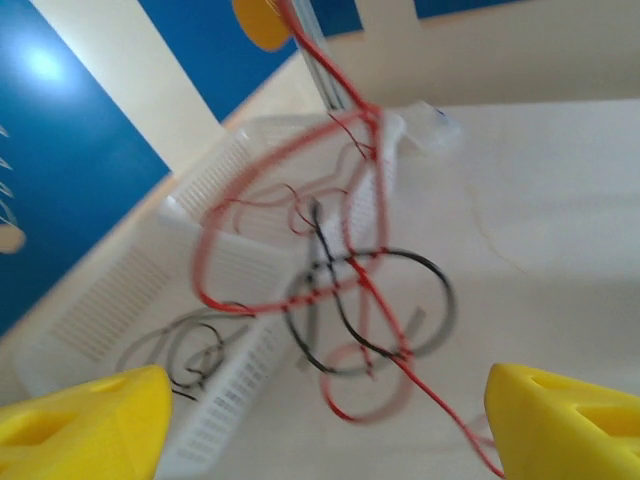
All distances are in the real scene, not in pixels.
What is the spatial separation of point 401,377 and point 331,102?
66.1 centimetres

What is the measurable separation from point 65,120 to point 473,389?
587 mm

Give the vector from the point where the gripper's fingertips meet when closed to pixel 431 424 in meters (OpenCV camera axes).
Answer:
(0.099, 0.132, 0.260)

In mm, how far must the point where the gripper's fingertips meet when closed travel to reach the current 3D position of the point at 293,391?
365

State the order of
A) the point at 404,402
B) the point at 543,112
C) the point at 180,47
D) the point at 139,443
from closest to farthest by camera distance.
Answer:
the point at 139,443
the point at 404,402
the point at 543,112
the point at 180,47

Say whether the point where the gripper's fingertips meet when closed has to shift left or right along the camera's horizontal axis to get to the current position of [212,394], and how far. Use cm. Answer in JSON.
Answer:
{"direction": "left", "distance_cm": 9.6}

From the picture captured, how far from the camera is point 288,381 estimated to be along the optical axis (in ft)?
1.448

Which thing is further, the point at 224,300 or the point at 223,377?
the point at 224,300

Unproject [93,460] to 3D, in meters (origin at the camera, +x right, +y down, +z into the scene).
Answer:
(-0.039, 0.038, 0.066)

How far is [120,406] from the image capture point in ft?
0.244

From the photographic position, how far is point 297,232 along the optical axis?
23.49 inches

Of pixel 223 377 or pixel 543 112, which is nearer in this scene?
pixel 223 377

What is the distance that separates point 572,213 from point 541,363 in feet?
0.616

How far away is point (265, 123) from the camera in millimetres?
689

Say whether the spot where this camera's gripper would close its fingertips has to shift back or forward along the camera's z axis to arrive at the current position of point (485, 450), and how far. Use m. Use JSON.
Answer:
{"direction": "forward", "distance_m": 0.230}

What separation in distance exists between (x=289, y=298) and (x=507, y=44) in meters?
0.535

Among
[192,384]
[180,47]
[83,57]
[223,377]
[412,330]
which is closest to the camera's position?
[223,377]

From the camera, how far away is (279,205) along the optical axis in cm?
66.7

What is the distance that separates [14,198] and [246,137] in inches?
14.33

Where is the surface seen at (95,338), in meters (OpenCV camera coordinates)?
(-0.330, 0.145, 0.572)

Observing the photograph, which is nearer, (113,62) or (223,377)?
(223,377)

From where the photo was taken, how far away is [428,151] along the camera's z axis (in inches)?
24.22

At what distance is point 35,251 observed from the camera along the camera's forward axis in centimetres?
52.0

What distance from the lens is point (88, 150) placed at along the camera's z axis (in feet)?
1.796

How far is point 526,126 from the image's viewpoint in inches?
22.28

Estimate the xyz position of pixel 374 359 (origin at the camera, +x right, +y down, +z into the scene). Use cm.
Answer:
(5.7, 12.8, 41.8)

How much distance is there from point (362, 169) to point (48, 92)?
0.436 m
